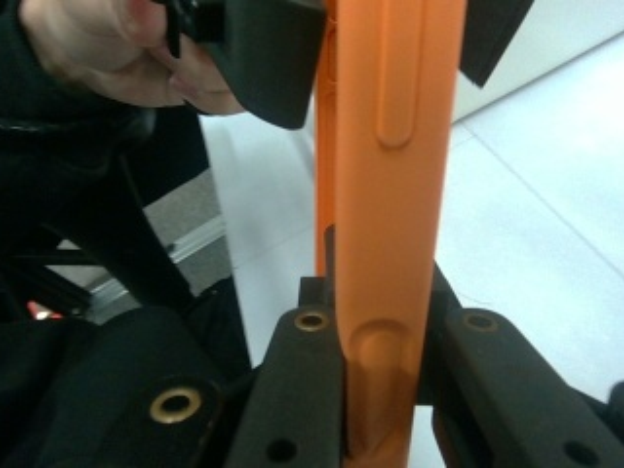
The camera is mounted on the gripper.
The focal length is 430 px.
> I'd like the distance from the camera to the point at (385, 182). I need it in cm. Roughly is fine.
The camera is 6 cm from the point at (385, 182).
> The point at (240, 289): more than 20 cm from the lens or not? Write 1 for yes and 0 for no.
1
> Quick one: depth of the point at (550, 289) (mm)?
212 mm or so.
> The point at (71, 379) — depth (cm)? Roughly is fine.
Estimated at 30 cm.
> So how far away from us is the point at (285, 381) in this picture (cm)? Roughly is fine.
I'd estimate 6 cm.
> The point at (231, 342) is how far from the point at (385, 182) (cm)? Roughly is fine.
The distance is about 34 cm.
